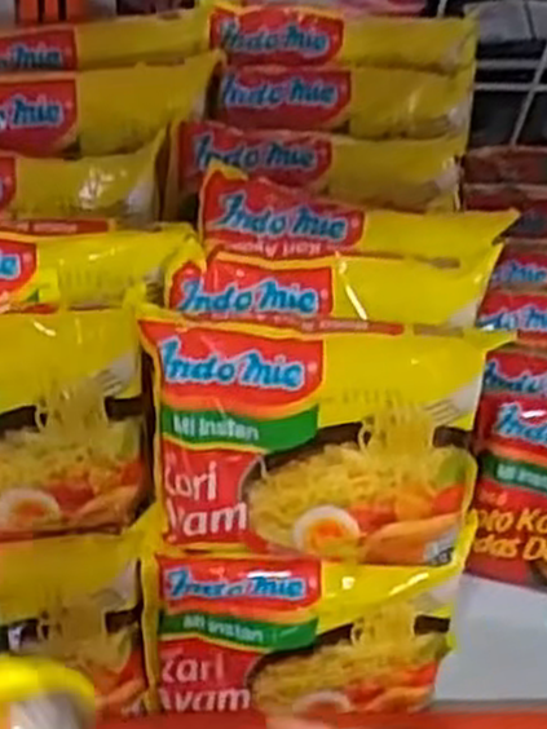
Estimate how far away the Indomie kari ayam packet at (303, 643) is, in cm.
43.9
